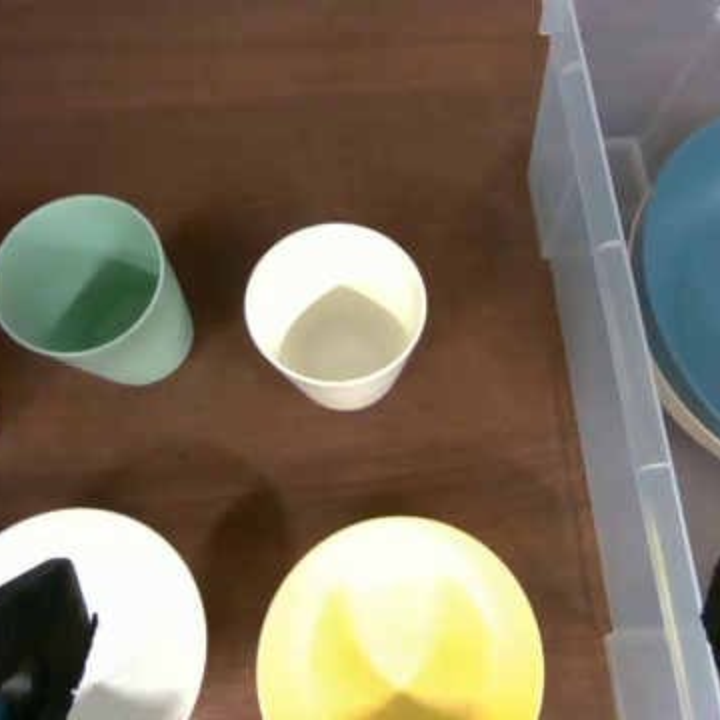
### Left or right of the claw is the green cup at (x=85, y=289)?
left

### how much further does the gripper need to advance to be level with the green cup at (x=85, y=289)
9.9 inches

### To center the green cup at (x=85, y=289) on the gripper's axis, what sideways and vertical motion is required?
left: 6.6 inches / down: 1.7 inches

